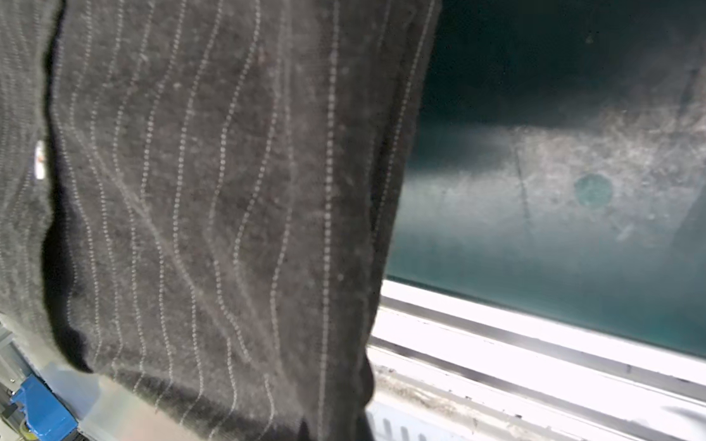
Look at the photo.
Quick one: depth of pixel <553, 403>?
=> 0.197 metres
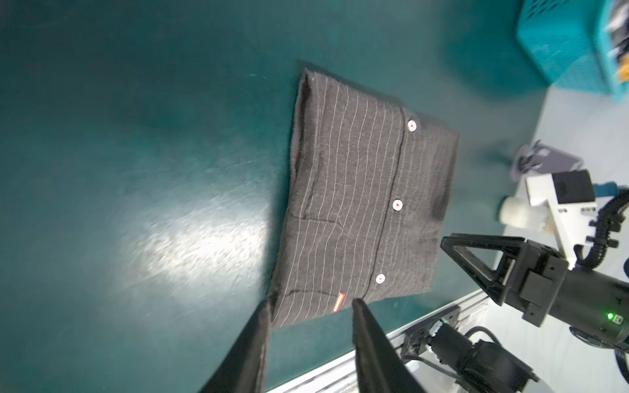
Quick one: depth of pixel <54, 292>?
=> 0.141 metres
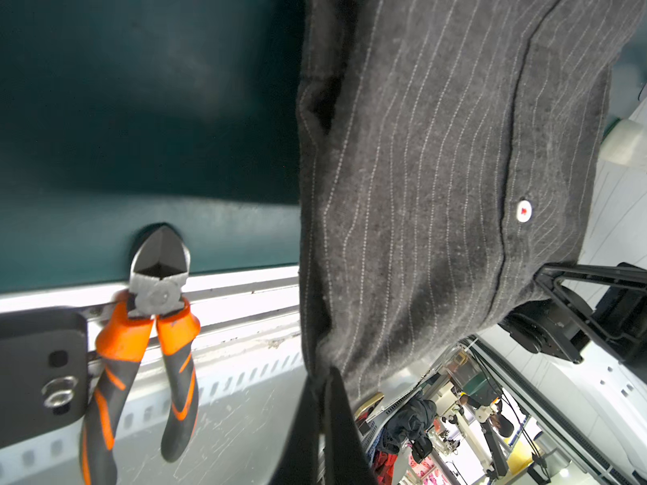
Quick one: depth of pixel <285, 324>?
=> 0.206 metres
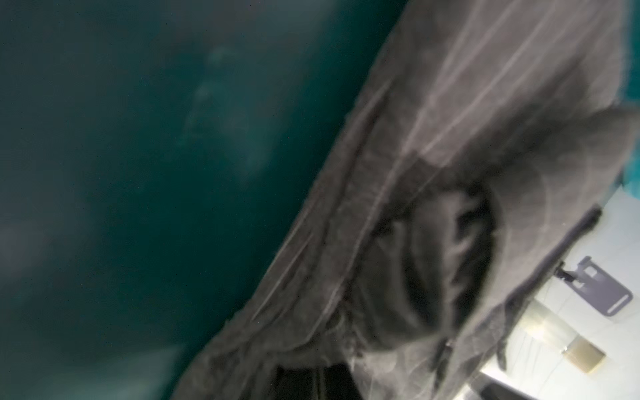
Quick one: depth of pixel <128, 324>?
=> 0.060 metres
